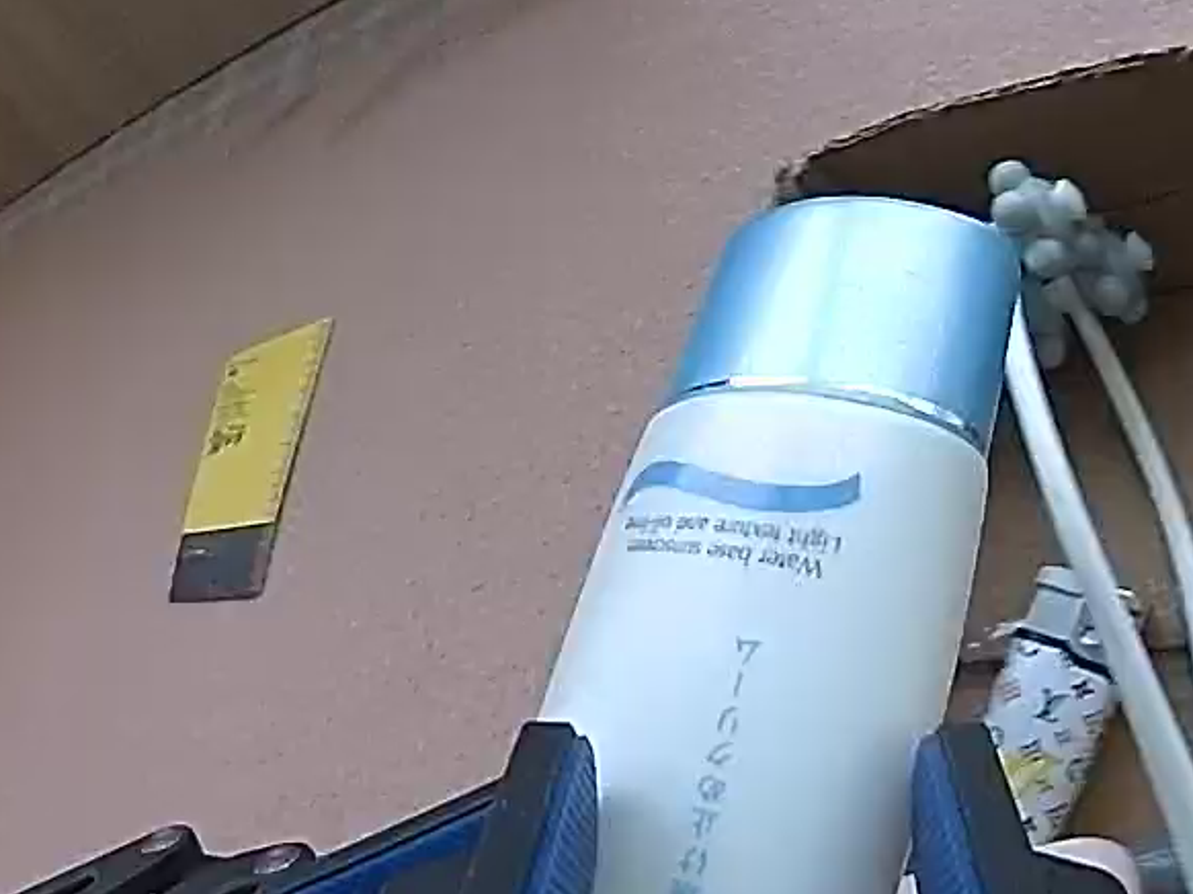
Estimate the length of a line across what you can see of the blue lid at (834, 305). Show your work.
Actual span ≈ 3.3 cm
Endpoints: (710, 287), (1008, 332)
Span in the image = √((1008 − 710)² + (332 − 287)²) = 301 px
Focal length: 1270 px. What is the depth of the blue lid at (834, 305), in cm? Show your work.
Distance from the camera = focal length × actual span ÷ span in the image = 1270 × 3.3 ÷ 301 = 13.9 cm
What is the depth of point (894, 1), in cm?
33.8
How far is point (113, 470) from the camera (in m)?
0.431
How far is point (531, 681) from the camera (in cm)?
29.4
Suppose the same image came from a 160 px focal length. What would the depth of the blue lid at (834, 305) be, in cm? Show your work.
Distance from the camera = focal length × actual span ÷ span in the image = 160 × 3.3 ÷ 301 = 1.8 cm
